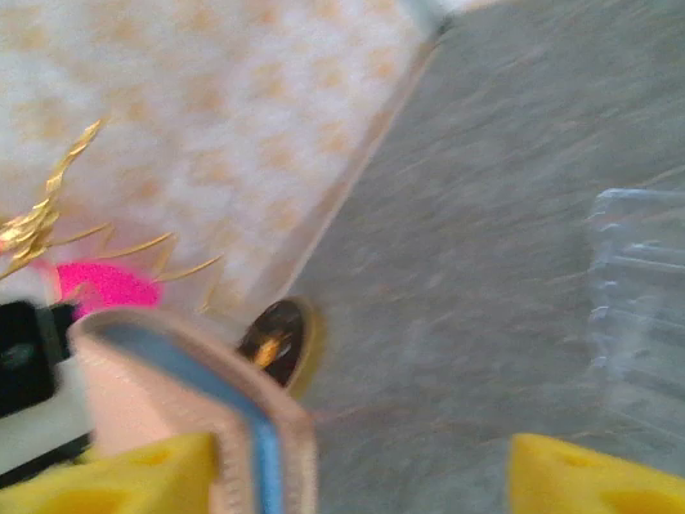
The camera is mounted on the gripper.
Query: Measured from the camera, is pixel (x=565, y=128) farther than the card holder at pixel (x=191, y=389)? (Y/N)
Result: Y
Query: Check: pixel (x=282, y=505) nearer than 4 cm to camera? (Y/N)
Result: N
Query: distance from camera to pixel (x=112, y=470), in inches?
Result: 3.0 in
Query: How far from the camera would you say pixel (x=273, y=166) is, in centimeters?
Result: 73.8 cm
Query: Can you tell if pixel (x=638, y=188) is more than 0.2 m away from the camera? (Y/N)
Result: Y
